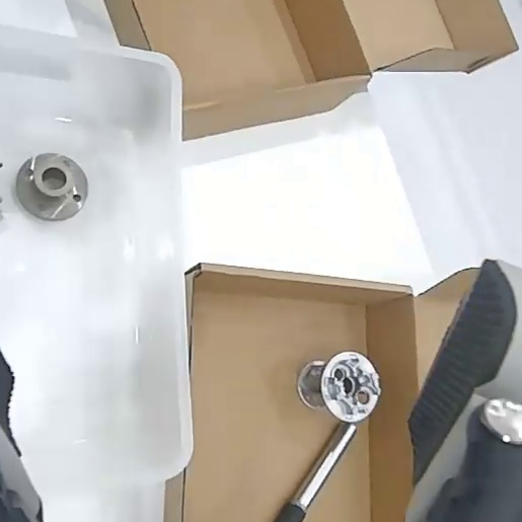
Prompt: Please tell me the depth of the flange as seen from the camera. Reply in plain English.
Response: I'd estimate 39.1 cm.

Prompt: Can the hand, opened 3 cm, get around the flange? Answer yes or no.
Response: no

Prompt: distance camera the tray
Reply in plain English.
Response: 33.7 cm from the camera.

